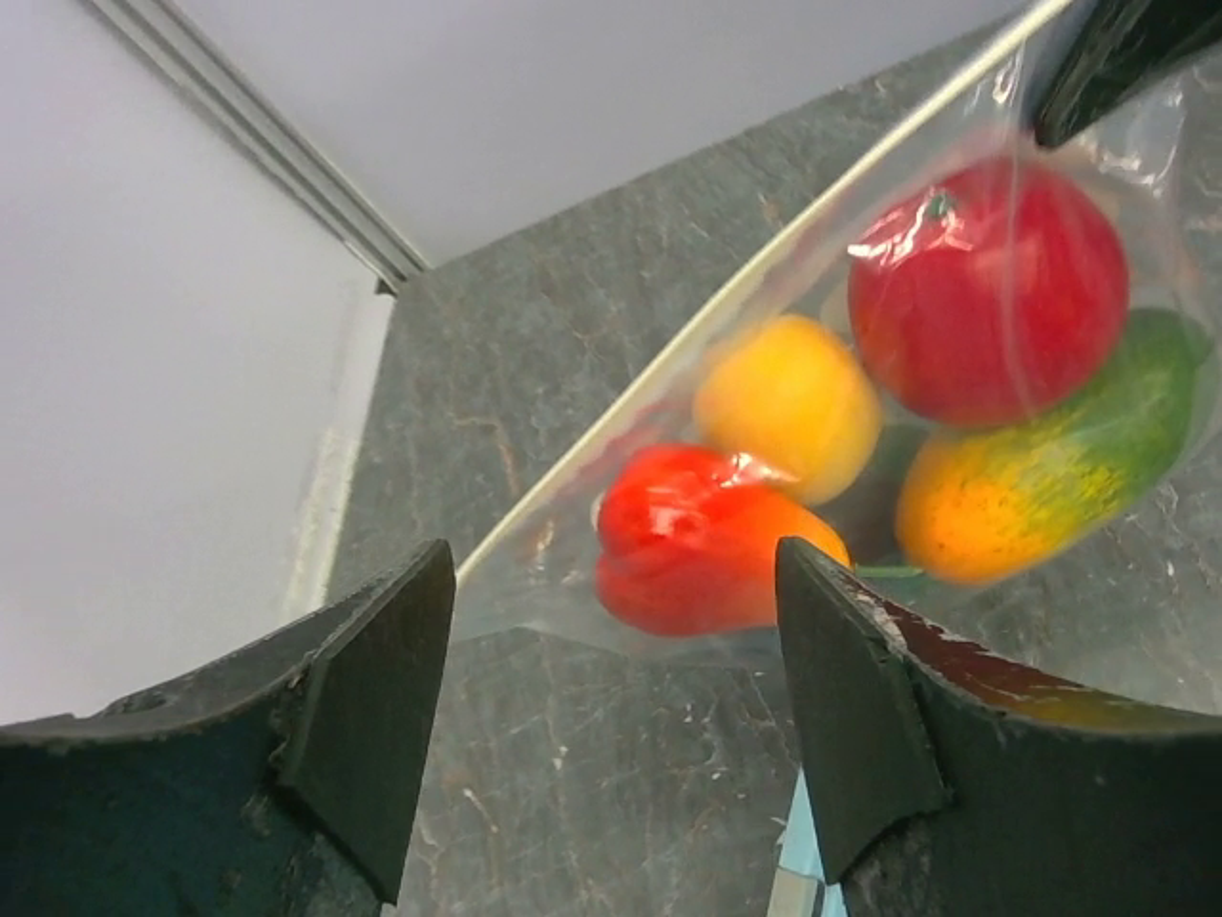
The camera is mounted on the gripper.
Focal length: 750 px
- Which side of the image, left or right, is nearer to the red fruit at pixel 990,285?
- Right.
- If I drag the yellow fruit at pixel 787,400 straight toward the red fruit at pixel 990,285, which way does it move in the image, left or right?
- Right.
